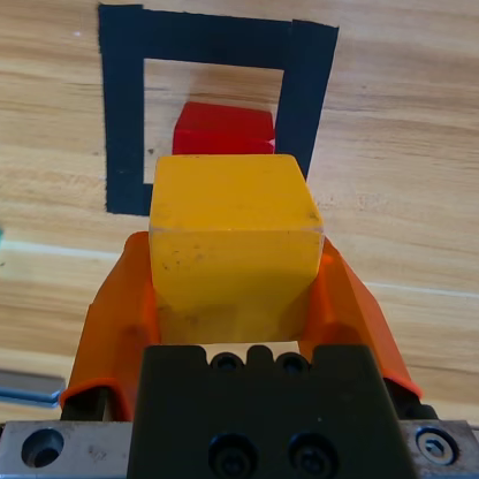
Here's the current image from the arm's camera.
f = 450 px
Query: what depth is the yellow cube near (234,237) at
Result: approximately 10.8 cm
Query: In this image, is the yellow cube near (234,237) narrower than 3 cm? Write 1 for yes and 0 for no.
Result: 0
